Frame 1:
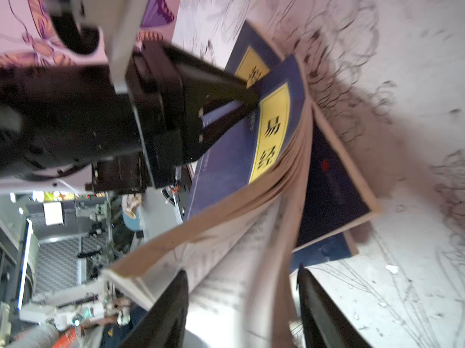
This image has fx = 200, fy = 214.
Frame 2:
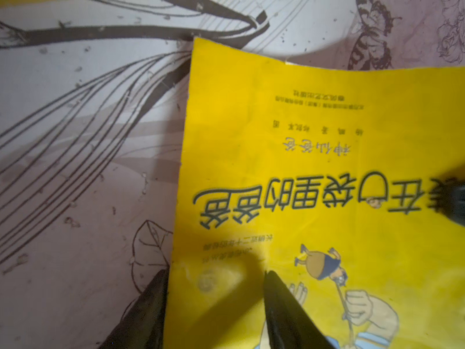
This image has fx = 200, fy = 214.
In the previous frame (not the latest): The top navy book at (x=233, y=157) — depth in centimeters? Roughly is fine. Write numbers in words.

Nineteen centimetres.

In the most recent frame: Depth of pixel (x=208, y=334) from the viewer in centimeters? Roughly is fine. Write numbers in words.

Nine centimetres.

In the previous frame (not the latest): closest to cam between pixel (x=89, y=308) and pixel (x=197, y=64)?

Pixel (x=197, y=64).

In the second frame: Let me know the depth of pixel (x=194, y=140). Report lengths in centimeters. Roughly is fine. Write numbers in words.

Nine centimetres.

